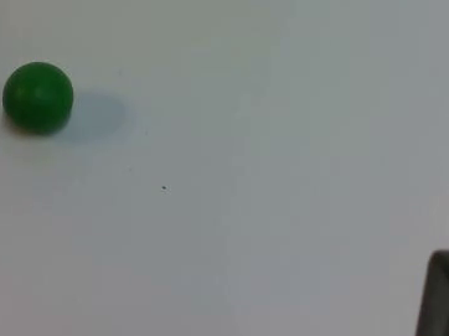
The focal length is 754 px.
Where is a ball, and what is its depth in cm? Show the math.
Location: (38, 97)
Edge pixels: (38, 62), (38, 134)
Size in pixels = 134 - 62 = 72 px
Actual size ≈ 4.4 cm
Distance from the camera = focal length · actual size / size in pixels = 754 · 4.4 / 72 = 46.1 cm
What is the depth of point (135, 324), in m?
0.398
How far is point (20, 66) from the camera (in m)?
0.516
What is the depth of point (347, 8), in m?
0.564
